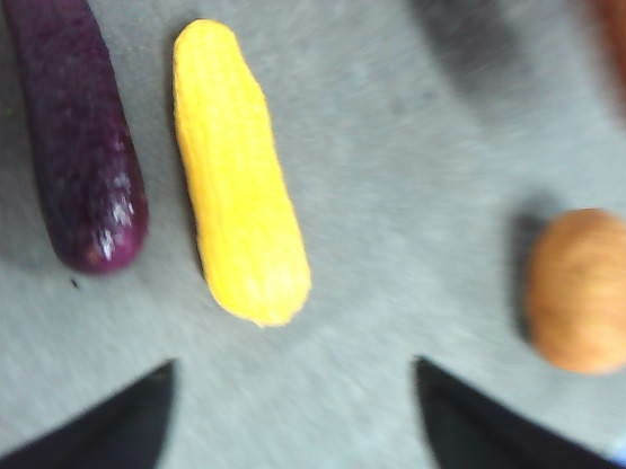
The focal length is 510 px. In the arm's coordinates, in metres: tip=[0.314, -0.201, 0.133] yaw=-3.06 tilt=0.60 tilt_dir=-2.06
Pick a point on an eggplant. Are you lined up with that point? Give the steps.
Eggplant: pixel (79, 136)
Spot straight below the gripper: (209, 361)
Error right in the picture ≈ -0.060 m
Error up in the picture ≈ 0.089 m
Picture right, in the arm's axes = (cos(yaw), sin(yaw)) = (cos(-3.06), sin(-3.06)) = (-0.997, -0.082)
Picture up, in the arm's axes = (-sin(yaw), cos(yaw)) = (0.082, -0.997)
Move = error right * picture right + error up * picture up = -0.060 * (-0.997, -0.082) + 0.089 * (0.082, -0.997) = (0.067, -0.084) m
Goal = tip + move = (0.314, -0.201) + (0.067, -0.084) = (0.381, -0.285) m
Length of the move = sqrt(0.067^2 + (-0.084)^2) = 0.107 m
Lined up (within 0.02 m)? 0.107 >= 0.02, so no
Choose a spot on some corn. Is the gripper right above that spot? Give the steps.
Corn: pixel (239, 175)
Spot straight below the gripper: (209, 361)
Error right in the picture ≈ 0.005 m
Error up in the picture ≈ 0.081 m
Picture right, in the arm's axes = (cos(yaw), sin(yaw)) = (cos(-3.06), sin(-3.06)) = (-0.997, -0.082)
Picture up, in the arm's axes = (-sin(yaw), cos(yaw)) = (0.082, -0.997)
Move = error right * picture right + error up * picture up = 0.005 * (-0.997, -0.082) + 0.081 * (0.082, -0.997) = (0.002, -0.081) m
Goal = tip + move = (0.314, -0.201) + (0.002, -0.081) = (0.316, -0.282) m
Length of the move = sqrt(0.002^2 + (-0.081)^2) = 0.081 m
Lined up (within 0.02 m)? 0.081 >= 0.02, so no
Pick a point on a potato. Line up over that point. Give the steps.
Potato: pixel (588, 290)
Spot straight below the gripper: (209, 361)
Error right in the picture ≈ 0.190 m
Error up in the picture ≈ 0.035 m
Picture right, in the arm's axes = (cos(yaw), sin(yaw)) = (cos(-3.06), sin(-3.06)) = (-0.997, -0.082)
Picture up, in the arm's axes = (-sin(yaw), cos(yaw)) = (0.082, -0.997)
Move = error right * picture right + error up * picture up = 0.190 * (-0.997, -0.082) + 0.035 * (0.082, -0.997) = (-0.187, -0.050) m
Goal = tip + move = (0.314, -0.201) + (-0.187, -0.050) = (0.127, -0.251) m
Length of the move = sqrt((-0.187)^2 + (-0.050)^2) = 0.194 m
Lined up before moving (within 0.02 m)? 0.194 >= 0.02, so no
